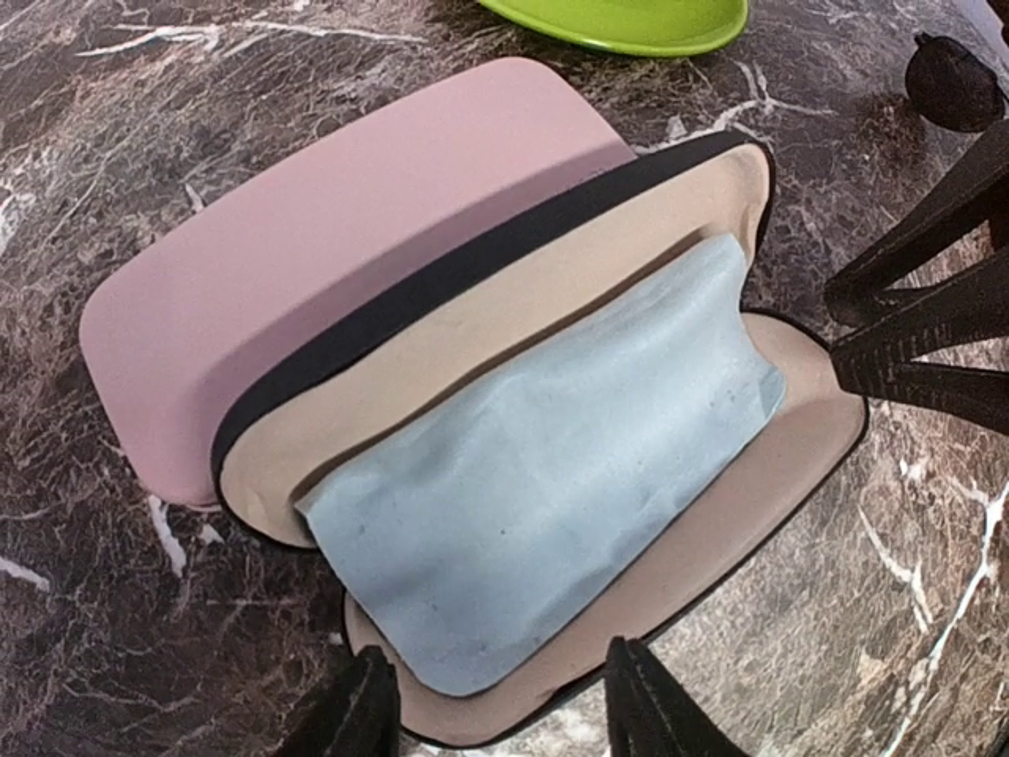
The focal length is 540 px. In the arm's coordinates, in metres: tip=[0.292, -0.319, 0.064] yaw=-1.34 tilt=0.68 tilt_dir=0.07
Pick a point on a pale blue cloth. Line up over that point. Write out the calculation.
Pale blue cloth: pixel (481, 524)
Where the gripper would land: (486, 634)
Gap right in the image ~ -0.001 m
Gap up in the image ~ 0.028 m
Image right, in the arm's axes = (cos(yaw), sin(yaw)) = (cos(-1.34), sin(-1.34)) = (0.229, -0.973)
Image up, in the arm's axes = (-sin(yaw), cos(yaw)) = (0.973, 0.229)
Move = gap right * image right + gap up * image up = -0.001 * (0.229, -0.973) + 0.028 * (0.973, 0.229) = (0.027, 0.007) m
New position = tip + move = (0.292, -0.319) + (0.027, 0.007) = (0.319, -0.312) m
Length of the move = sqrt(0.027**2 + 0.007**2) = 0.028 m
Lined up before the move (within 0.02 m)? 0.028 >= 0.02, so no
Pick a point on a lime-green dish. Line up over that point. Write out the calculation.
Lime-green dish: pixel (632, 27)
Where the gripper would land: (486, 634)
Gap right in the image ~ 0.067 m
Gap up in the image ~ 0.223 m
Image right, in the arm's axes = (cos(yaw), sin(yaw)) = (cos(-1.34), sin(-1.34)) = (0.229, -0.973)
Image up, in the arm's axes = (-sin(yaw), cos(yaw)) = (0.973, 0.229)
Move = gap right * image right + gap up * image up = 0.067 * (0.229, -0.973) + 0.223 * (0.973, 0.229) = (0.232, -0.014) m
New position = tip + move = (0.292, -0.319) + (0.232, -0.014) = (0.524, -0.333) m
Length of the move = sqrt(0.232**2 + (-0.014)**2) = 0.232 m
Lined up before the move (within 0.02 m)? 0.232 >= 0.02, so no
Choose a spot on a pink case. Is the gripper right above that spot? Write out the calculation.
Pink case: pixel (223, 298)
Where the gripper would land: (486, 634)
Gap right in the image ~ -0.066 m
Gap up in the image ~ 0.080 m
Image right, in the arm's axes = (cos(yaw), sin(yaw)) = (cos(-1.34), sin(-1.34)) = (0.229, -0.973)
Image up, in the arm's axes = (-sin(yaw), cos(yaw)) = (0.973, 0.229)
Move = gap right * image right + gap up * image up = -0.066 * (0.229, -0.973) + 0.080 * (0.973, 0.229) = (0.063, 0.083) m
New position = tip + move = (0.292, -0.319) + (0.063, 0.083) = (0.355, -0.236) m
Length of the move = sqrt(0.063**2 + 0.083**2) = 0.104 m
Lined up (within 0.02 m)? 0.104 >= 0.02, so no
